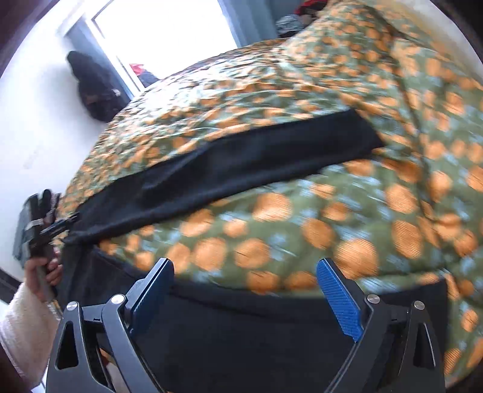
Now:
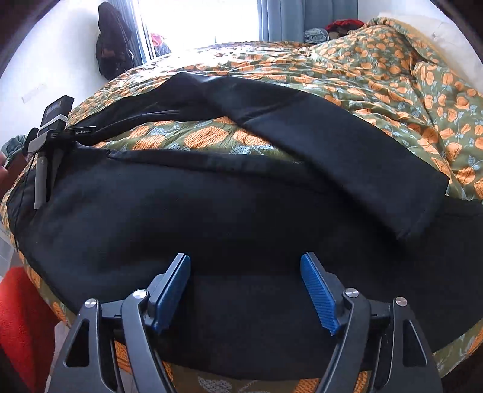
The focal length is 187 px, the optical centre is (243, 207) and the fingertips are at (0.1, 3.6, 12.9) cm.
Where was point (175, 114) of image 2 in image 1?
[157, 215]
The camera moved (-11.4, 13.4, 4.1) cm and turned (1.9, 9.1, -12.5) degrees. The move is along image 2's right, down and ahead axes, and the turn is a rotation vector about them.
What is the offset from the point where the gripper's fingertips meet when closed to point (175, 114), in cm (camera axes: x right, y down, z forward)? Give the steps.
In image 1: (157, 215)
Lens distortion: too large to triangulate
Estimated depth ≈ 23.9 cm
Right of the camera ≈ -10.2 cm
Down from the camera ≈ -13.8 cm
Offset = (right, down, depth) - fingertips = (-10.2, -13.8, 23.9) - (0.1, 3.6, 12.9) = (-10.3, -17.4, 11.0) cm
Would the fingertips close on that exact spot? no
